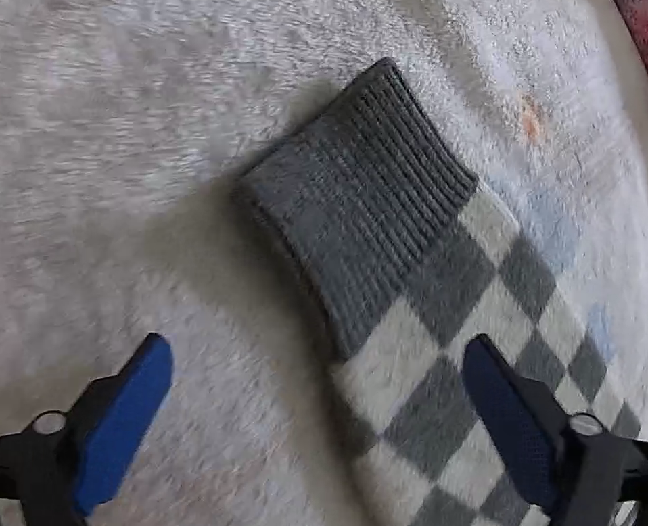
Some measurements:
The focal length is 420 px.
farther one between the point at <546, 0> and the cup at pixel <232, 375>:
Not in this picture.
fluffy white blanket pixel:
<47, 131>
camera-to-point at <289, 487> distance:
158 mm.
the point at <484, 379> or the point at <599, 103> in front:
The point at <484, 379>.
